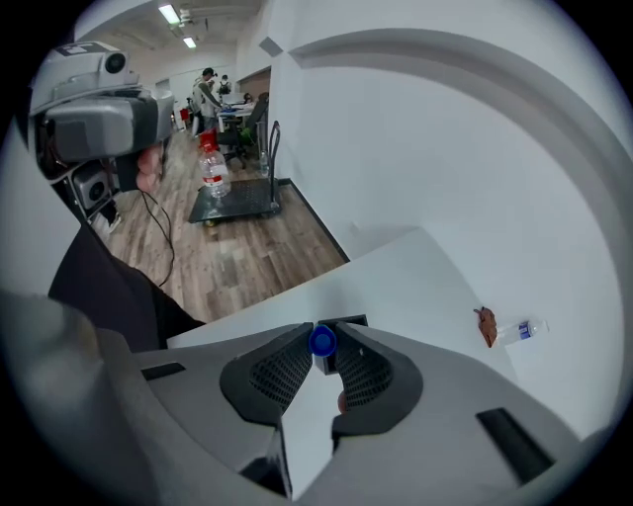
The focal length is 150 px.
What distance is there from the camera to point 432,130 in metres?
0.38

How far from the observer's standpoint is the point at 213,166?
3.095 feet

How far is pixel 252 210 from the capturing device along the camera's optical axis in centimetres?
112.3

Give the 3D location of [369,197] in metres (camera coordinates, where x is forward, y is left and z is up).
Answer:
(0.780, -0.276, 0.297)

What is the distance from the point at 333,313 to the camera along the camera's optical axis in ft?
1.08

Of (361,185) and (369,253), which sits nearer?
(369,253)

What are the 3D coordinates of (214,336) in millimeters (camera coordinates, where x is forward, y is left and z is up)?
(257, 228, -187)

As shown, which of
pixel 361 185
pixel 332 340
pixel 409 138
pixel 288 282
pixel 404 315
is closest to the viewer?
pixel 332 340

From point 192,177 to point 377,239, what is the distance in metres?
2.23

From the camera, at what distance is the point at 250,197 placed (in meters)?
1.20

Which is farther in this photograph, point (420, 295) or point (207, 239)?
point (207, 239)

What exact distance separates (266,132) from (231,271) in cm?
149.5

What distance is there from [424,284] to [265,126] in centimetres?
196.1

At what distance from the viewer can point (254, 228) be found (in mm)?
1190

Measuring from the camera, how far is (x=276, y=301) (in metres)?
0.33

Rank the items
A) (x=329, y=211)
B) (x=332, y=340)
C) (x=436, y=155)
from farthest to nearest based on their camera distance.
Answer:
(x=329, y=211), (x=436, y=155), (x=332, y=340)

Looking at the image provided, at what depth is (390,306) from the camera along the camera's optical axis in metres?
0.36

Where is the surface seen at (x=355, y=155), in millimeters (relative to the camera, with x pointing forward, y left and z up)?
(748, -203, 536)

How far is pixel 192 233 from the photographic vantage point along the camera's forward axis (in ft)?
3.46

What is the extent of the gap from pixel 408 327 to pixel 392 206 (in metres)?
0.56

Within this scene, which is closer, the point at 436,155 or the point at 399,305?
the point at 399,305

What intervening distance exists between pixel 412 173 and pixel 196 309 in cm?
142.3

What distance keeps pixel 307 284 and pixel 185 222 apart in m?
1.45
